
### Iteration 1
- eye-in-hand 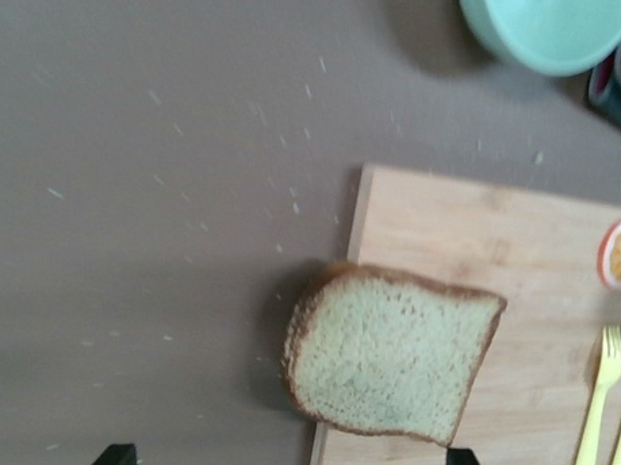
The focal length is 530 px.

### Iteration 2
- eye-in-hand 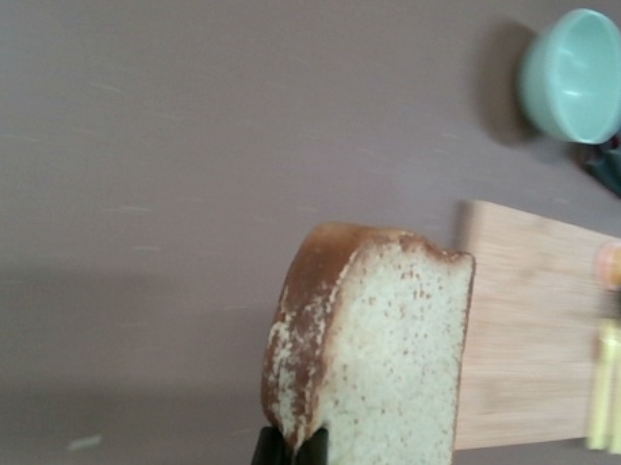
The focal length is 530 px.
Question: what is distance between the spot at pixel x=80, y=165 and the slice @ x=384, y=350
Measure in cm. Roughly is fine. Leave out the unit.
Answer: 24

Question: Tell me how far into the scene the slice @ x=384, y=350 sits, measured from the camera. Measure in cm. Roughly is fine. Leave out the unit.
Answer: 18

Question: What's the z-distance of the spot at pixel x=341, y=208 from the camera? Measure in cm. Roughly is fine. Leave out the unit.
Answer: 42

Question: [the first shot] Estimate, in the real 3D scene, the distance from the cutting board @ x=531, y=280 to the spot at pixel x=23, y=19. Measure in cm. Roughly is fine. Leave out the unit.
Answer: 35

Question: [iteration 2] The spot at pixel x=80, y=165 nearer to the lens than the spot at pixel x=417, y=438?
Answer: no

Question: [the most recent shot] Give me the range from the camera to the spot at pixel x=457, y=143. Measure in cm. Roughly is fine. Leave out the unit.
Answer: 48

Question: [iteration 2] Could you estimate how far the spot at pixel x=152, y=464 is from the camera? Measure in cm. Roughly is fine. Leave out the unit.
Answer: 36

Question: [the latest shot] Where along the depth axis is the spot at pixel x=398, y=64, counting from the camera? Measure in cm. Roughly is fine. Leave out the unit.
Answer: 45

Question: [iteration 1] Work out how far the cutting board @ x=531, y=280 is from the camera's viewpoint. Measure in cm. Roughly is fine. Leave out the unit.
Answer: 38

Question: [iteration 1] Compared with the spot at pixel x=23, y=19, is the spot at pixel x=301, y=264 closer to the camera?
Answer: no

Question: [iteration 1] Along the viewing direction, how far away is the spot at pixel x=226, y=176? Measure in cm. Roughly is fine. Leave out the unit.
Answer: 31

